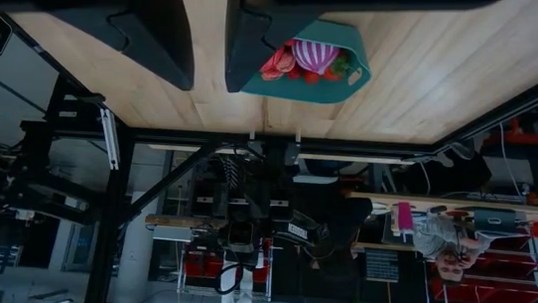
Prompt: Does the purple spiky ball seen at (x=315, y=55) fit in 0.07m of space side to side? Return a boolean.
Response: true

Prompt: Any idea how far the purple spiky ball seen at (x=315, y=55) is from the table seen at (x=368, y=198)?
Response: ~1.92m

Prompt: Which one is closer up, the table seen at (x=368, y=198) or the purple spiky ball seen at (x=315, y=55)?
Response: Looks like the purple spiky ball.

